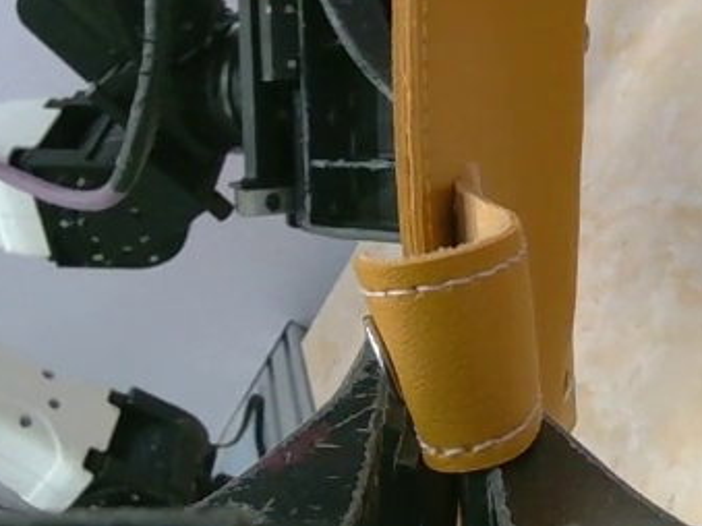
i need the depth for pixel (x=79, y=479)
52.9 cm
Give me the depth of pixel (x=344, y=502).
7.8 cm
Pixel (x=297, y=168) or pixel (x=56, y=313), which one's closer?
pixel (x=297, y=168)
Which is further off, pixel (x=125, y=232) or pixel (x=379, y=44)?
pixel (x=125, y=232)
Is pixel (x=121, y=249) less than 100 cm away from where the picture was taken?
yes
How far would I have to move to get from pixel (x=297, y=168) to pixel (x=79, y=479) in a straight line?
30.0 cm
